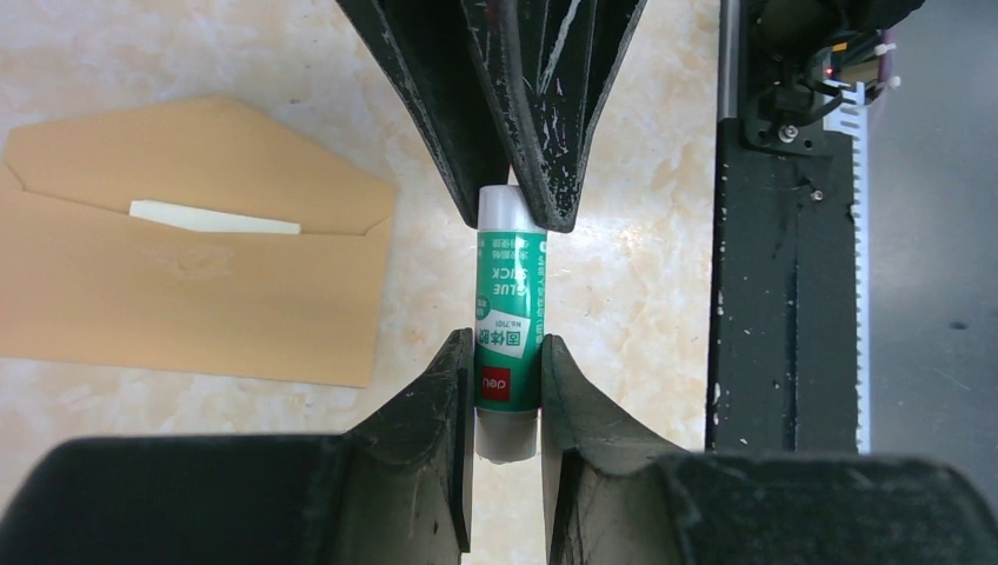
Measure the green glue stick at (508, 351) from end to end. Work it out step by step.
Physical size ≈ 7.3 cm
Edge pixels: (504, 462), (514, 187)
Size in pixels = √((514 − 504)² + (462 − 187)²) = 275 px
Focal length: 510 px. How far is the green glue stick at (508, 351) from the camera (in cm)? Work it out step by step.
Distance from the camera = focal length × physical size / size in pixels = 510 × 7.3 / 275 = 13.5 cm
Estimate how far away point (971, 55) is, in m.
0.449
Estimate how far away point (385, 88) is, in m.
0.341
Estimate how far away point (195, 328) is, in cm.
29.7
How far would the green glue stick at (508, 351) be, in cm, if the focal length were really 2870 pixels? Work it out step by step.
Distance from the camera = focal length × physical size / size in pixels = 2870 × 7.3 / 275 = 76.2 cm
